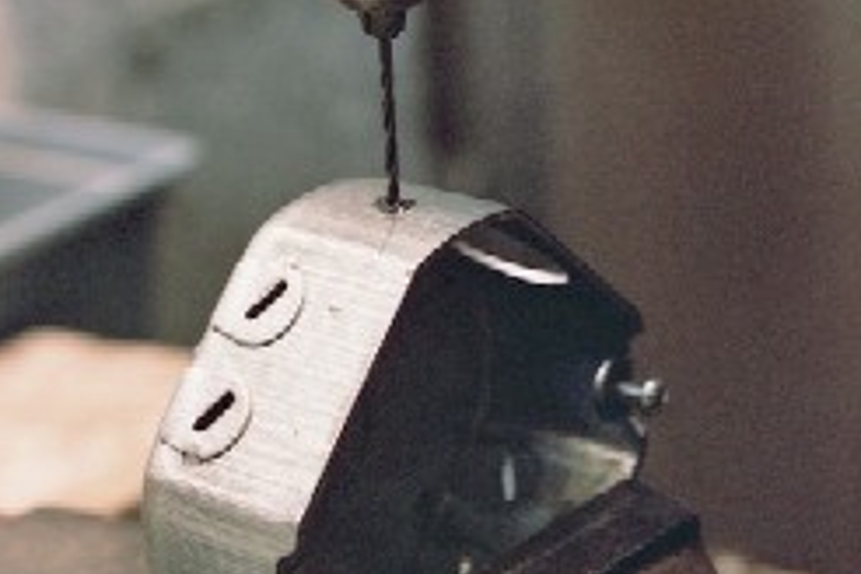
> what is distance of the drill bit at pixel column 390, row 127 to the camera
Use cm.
Approx. 64.2 cm
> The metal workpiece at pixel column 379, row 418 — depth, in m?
Approx. 0.637 m
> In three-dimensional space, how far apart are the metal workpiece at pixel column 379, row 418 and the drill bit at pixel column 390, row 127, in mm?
Approx. 55 mm
